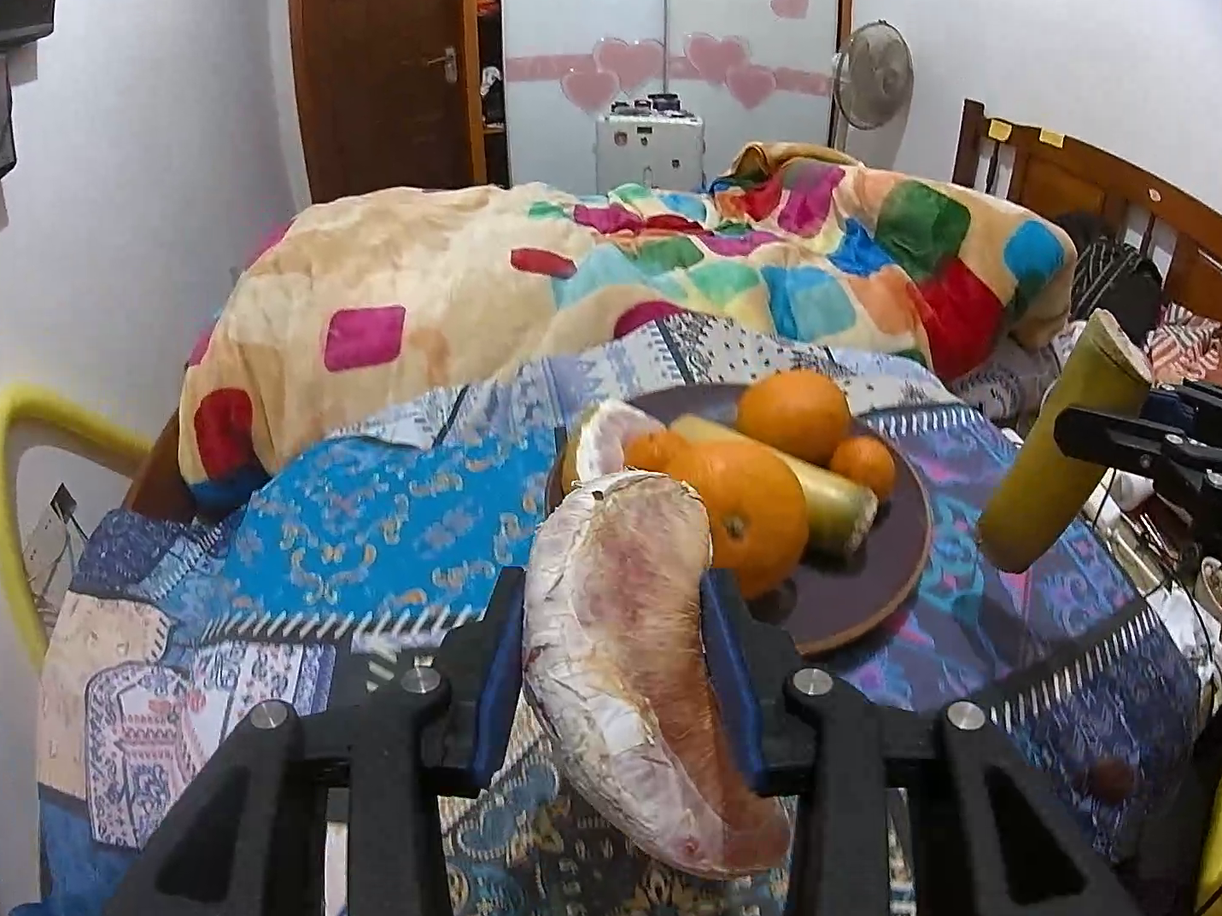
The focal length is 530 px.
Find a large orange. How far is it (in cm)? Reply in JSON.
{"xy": [752, 497], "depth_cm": 18.7}
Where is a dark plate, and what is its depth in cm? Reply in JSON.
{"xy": [828, 605], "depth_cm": 20.7}
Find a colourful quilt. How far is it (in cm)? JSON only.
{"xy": [387, 297], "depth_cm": 53.4}
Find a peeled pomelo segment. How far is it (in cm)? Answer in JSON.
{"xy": [615, 674], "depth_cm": 9.0}
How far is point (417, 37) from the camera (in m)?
1.717
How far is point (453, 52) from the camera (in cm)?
181.3
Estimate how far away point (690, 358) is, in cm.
44.0
